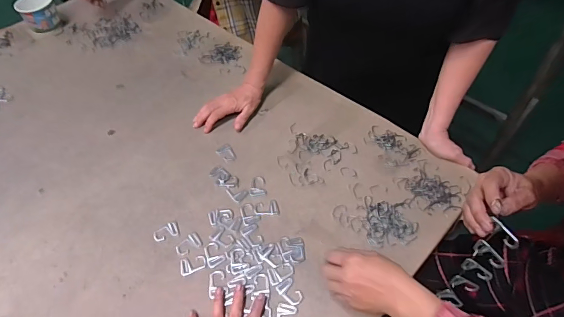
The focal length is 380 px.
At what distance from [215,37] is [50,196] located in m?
0.579

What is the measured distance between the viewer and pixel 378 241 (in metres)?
0.645

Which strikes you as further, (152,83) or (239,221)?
(152,83)

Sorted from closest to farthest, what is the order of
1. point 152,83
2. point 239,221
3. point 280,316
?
1. point 280,316
2. point 239,221
3. point 152,83

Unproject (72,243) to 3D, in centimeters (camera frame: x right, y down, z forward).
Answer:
(-36.8, 15.0, 66.9)

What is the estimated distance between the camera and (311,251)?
0.632 meters

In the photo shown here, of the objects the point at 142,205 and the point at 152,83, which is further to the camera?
the point at 152,83

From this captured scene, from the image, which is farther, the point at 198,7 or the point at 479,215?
the point at 198,7

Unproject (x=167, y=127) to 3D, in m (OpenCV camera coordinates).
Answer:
(-0.251, -0.069, 0.839)

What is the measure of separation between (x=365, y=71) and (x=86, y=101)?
0.646 m

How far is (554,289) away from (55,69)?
1169 millimetres

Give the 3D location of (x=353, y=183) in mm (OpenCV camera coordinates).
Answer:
(134, 47, 718)

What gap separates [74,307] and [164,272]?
144 mm

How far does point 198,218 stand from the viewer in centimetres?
68.4

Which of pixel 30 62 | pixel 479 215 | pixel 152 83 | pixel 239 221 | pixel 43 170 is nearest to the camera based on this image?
pixel 479 215

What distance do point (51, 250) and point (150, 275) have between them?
0.629 feet

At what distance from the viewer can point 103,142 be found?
32.33 inches

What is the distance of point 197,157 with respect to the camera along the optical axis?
0.775 metres

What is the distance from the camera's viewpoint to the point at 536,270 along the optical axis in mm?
616

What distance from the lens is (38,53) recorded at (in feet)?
3.450

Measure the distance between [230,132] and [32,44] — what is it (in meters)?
0.712

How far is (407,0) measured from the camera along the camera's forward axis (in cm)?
65.0

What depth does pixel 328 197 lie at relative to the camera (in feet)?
2.301
